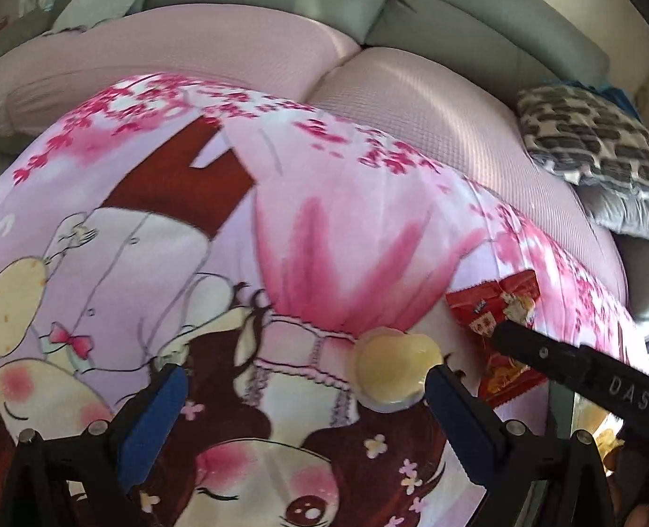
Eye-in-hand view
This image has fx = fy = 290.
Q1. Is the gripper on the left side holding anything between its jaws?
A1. No, its jaws are spread apart with nothing held between them.

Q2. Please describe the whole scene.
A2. A pink fabric printed with cartoon figures and blossoms fills most of the view, with a small pale yellow cup and a shiny red packet resting on it. Black gripper parts reach in from the bottom and right. Behind it is a grey-green sofa with pink covers and a patterned cushion at the right.

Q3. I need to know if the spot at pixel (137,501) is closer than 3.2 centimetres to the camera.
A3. No

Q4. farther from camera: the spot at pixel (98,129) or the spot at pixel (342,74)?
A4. The spot at pixel (342,74)

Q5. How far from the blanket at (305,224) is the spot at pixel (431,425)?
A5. 14 centimetres

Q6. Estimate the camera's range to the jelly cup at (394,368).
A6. 12 centimetres

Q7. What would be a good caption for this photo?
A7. Black robot grippers reach over a pink cartoon-print fabric with a small cup and a red snack packet on it.

